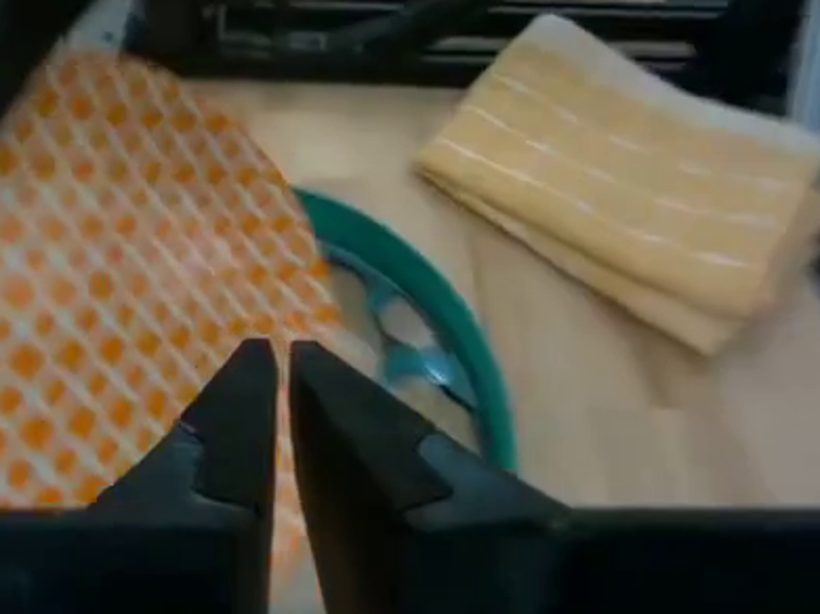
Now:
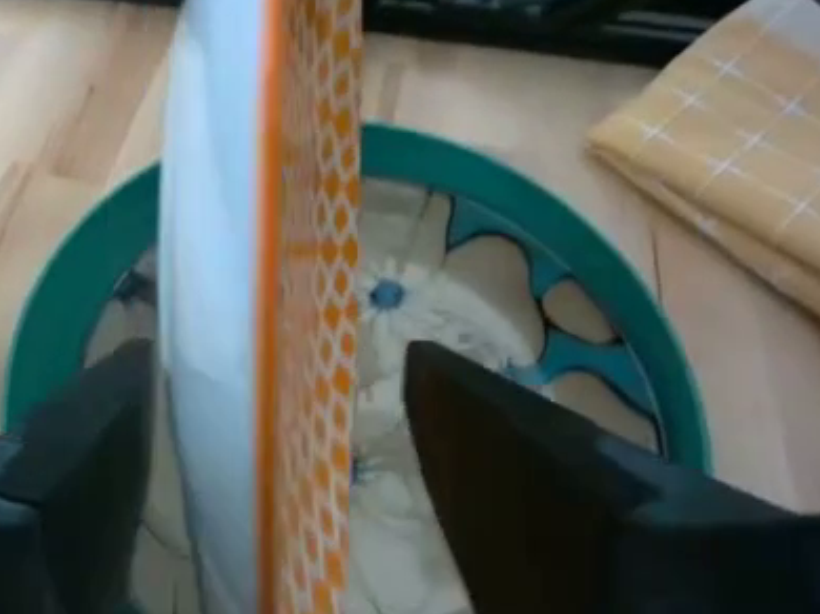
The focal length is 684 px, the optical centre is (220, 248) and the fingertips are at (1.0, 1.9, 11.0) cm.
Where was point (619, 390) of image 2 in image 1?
[446, 389]
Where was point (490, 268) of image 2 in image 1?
[334, 294]
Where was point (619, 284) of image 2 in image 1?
[438, 296]
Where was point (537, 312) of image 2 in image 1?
[376, 329]
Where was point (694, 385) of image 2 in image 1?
[501, 377]
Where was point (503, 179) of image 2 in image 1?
[336, 215]
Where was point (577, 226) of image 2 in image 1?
[400, 249]
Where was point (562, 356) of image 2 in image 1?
[400, 366]
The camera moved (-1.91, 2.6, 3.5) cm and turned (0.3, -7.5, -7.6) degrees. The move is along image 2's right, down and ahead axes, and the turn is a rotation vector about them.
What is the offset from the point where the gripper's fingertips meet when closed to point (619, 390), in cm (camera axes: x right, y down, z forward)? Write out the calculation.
Match in image 1: (446, 389)
Lens distortion: small
Corrected for the turn = (446, 389) rotated by (-0.3, 7.5, 7.6) degrees = (528, 437)
Shift in x = 528 - 619 = -91 px
Pixels from centre = 528 - 220 = 308 px
Depth = (focal length · move right - pixels from centre · move ahead) / shift = (684 · (-1.91) - 308 · 3.5) / (-91) = (-1306.44 - 1078) / (-91) = -2384.44 / (-91) = 26.2 cm
Right of the camera ≈ 15.4 cm
Down from the camera ≈ 5.5 cm
From the fingertips = (right, down, depth) - fingertips = (15.4, 5.5, 26.2) - (1.0, 1.9, 11.0) = (14.4, 3.6, 15.2) cm
Would the fingertips close on that exact spot? no
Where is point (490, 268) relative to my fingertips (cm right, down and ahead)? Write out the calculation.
Match in image 1: (334, 294)
Lens distortion: small
Corrected for the turn = (334, 294) rotated by (-0.3, 7.5, 7.6) degrees = (421, 320)
Shift in x = 421 - 490 = -69 px
Pixels from centre = 421 - 220 = 201 px
Depth = (focal length · move right - pixels from centre · move ahead) / shift = (684 · (-1.91) - 201 · 3.5) / (-69) = (-1306.44 - 703.5) / (-69) = -2009.94 / (-69) = 29.1 cm
Right of the camera = (x - centre x) · depth / focal length = (490 - 220) · 29.1 / 684 = 11.5 cm
Down from the camera = (y - centre y) · depth / focal length = (268 - 248) · 29.1 / 684 = 0.9 cm
From the fingertips = (right, down, depth) - fingertips = (11.5, 0.9, 29.1) - (1.0, 1.9, 11.0) = (10.5, -1.0, 18.1) cm
Would the fingertips close on that exact spot? no
